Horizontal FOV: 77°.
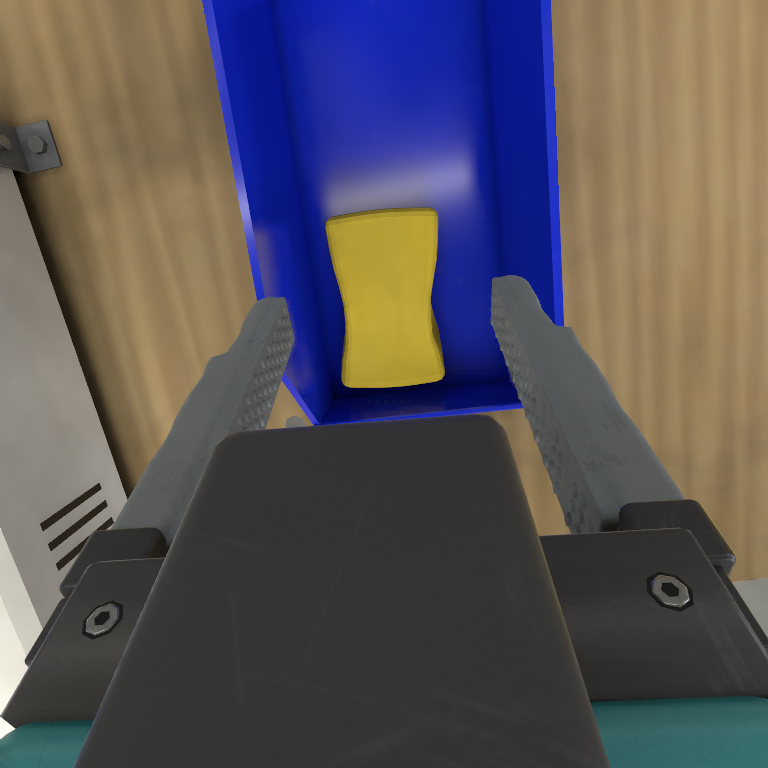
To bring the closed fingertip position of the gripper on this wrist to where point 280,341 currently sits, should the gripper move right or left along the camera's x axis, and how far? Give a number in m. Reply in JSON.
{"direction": "left", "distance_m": 0.035}

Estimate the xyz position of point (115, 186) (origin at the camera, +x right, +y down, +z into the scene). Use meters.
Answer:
(-0.190, -0.140, 0.343)

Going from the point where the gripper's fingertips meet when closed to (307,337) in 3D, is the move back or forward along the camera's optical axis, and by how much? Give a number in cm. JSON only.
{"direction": "forward", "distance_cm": 14.0}

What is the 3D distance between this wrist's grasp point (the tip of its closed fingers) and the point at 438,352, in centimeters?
15.3

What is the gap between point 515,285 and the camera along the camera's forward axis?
0.494 ft

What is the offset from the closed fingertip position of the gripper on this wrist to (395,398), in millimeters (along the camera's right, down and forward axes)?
(6, 36, 181)

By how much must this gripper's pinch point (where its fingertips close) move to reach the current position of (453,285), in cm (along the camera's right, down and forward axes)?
(4.7, -4.4, 17.7)

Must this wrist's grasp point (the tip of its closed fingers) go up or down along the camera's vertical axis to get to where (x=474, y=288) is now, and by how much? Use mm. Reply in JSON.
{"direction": "up", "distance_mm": 42}

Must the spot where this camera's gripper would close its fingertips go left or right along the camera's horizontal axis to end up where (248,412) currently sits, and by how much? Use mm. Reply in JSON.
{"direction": "left", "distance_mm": 35}

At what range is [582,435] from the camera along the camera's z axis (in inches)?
3.67

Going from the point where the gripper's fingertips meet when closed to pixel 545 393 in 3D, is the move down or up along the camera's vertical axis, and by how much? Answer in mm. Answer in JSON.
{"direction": "down", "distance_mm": 28}

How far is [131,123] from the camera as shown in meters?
0.333

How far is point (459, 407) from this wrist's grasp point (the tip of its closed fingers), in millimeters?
153

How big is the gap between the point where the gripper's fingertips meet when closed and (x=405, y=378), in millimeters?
155

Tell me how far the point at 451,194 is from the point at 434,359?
0.114 meters

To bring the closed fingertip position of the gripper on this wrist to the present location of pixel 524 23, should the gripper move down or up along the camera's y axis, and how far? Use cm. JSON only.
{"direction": "up", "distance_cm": 13.7}

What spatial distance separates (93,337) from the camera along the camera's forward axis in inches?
14.58

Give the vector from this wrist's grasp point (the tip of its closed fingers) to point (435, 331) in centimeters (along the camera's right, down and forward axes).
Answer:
(3.2, -0.9, 15.5)

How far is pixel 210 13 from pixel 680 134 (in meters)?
0.291

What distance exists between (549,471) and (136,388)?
0.356m
